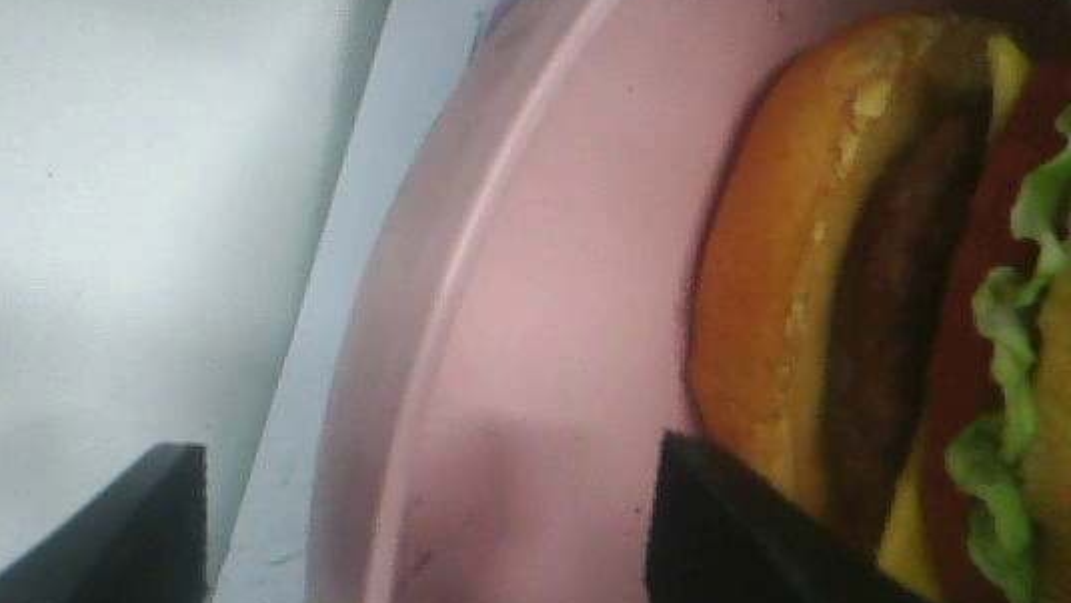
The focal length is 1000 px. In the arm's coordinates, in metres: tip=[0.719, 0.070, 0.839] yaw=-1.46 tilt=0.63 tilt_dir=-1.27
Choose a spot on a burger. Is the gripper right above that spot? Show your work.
Burger: pixel (871, 315)
Where the gripper would land: (156, 325)
Error right in the image ≈ 0.111 m
Error up in the image ≈ 0.003 m
Image right, in the arm's axes = (cos(yaw), sin(yaw)) = (cos(-1.46), sin(-1.46)) = (0.111, -0.994)
Image up, in the arm's axes = (-sin(yaw), cos(yaw)) = (0.994, 0.111)
Move = error right · image right + error up · image up = 0.111 · (0.111, -0.994) + 0.003 · (0.994, 0.111) = (0.015, -0.110) m
Target = tip + move = (0.719, 0.070) + (0.015, -0.110) = (0.734, -0.040) m
Length of the move = √(0.015² + (-0.110)²) = 0.111 m
Lined up (within 0.02 m)? 0.111 ≥ 0.02, so no
